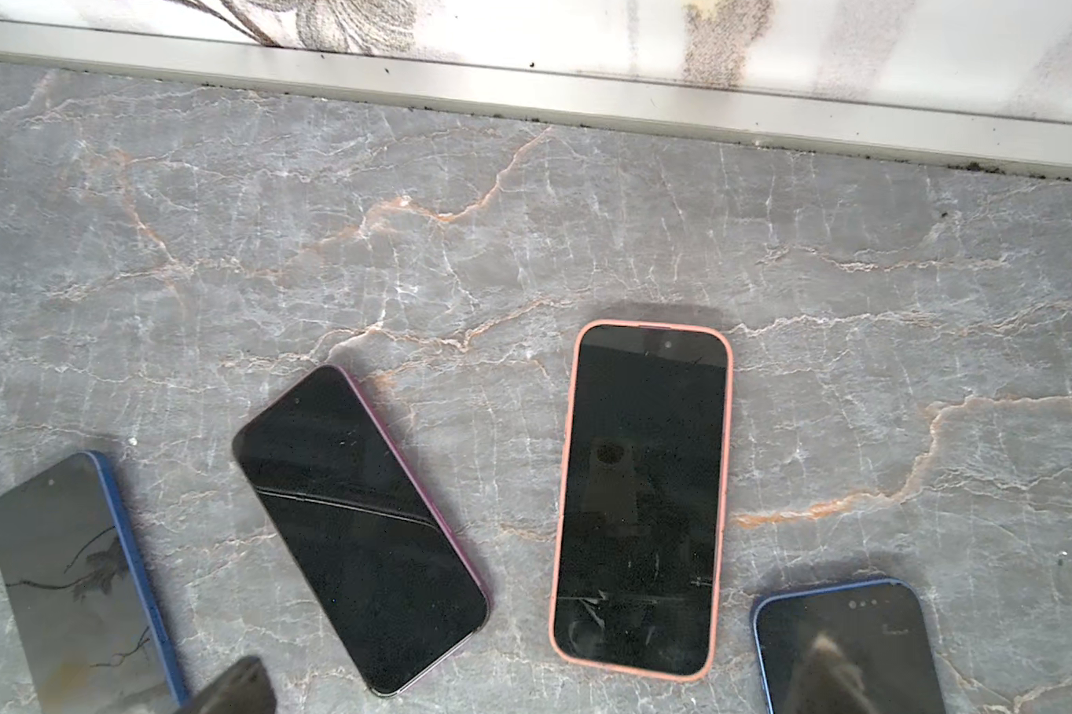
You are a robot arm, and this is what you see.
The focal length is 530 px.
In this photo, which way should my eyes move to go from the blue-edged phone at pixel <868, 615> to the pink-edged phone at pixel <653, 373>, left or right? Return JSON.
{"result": "left"}

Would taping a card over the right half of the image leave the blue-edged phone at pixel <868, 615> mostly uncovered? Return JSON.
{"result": "no"}

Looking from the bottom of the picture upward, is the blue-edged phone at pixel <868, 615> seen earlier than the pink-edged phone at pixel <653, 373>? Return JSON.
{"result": "yes"}

